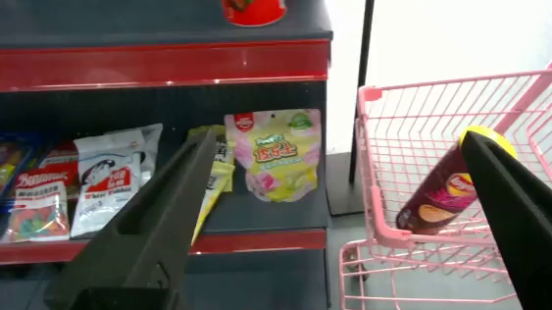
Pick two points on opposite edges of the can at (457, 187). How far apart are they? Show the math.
Real span ≈ 6.8 cm
Edges: (434, 166), (472, 202)
Span in pixels = √((472 - 434)² + (202 - 166)²) = 52 px
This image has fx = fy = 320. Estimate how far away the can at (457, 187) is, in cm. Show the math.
Distance = focal length · real span / span in pixels = 320 · 6.8 / 52 = 41.8 cm
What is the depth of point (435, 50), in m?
2.04
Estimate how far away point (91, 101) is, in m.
0.75
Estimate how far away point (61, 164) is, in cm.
70.8
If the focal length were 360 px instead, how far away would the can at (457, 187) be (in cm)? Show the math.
Distance = focal length · real span / span in pixels = 360 · 6.8 / 52 = 47.1 cm
